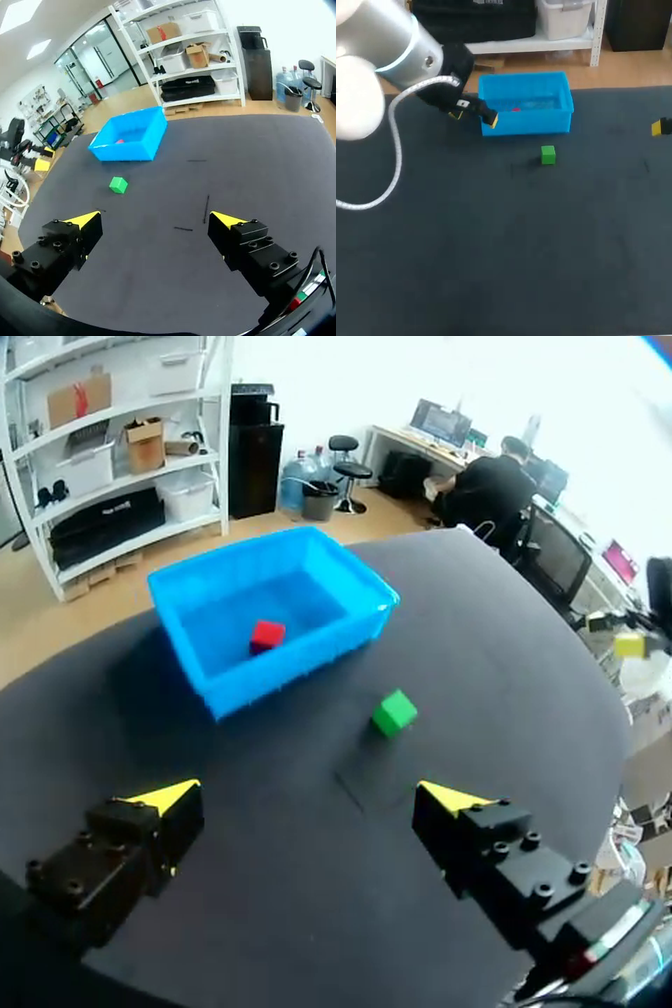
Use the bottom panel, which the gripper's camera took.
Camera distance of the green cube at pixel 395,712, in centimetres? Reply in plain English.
Looking through the camera, the green cube at pixel 395,712 is about 27.8 cm away.
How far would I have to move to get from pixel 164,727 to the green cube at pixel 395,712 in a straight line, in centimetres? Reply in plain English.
The Euclidean distance from pixel 164,727 to the green cube at pixel 395,712 measures 22.5 cm.
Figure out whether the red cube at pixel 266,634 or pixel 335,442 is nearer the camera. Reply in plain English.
Of pixel 335,442 and the red cube at pixel 266,634, nearest the camera position is the red cube at pixel 266,634.
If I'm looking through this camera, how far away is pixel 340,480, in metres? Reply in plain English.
The z-distance from the camera to pixel 340,480 is 1.928 m.
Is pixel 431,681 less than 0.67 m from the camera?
Yes
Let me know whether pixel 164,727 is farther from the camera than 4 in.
Yes
